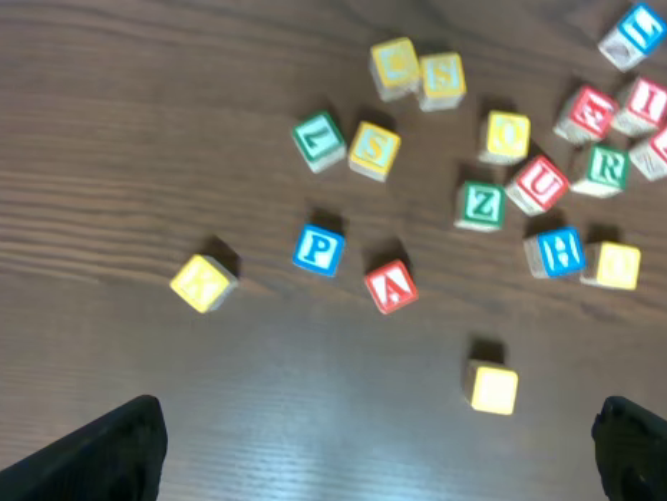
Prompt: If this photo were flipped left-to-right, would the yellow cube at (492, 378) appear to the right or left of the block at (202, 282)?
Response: Left

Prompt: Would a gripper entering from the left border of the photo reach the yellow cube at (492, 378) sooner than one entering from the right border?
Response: No

